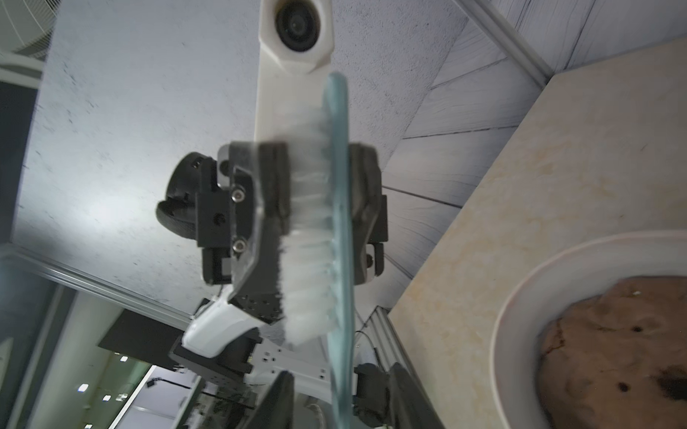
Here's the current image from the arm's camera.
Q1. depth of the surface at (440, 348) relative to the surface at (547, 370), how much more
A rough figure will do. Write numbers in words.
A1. two hundred sixty-two millimetres

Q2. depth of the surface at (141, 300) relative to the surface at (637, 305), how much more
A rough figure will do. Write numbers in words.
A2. six hundred ninety-eight millimetres

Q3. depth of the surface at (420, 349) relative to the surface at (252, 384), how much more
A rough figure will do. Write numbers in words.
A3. one hundred fifty-six millimetres

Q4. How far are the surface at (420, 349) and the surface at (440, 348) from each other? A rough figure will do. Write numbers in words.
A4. fifty-four millimetres

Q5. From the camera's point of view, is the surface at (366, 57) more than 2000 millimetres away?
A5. no

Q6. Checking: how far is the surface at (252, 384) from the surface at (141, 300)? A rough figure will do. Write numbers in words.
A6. eight hundred four millimetres

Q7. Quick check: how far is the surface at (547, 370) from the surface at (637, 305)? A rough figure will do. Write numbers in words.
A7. ninety-one millimetres

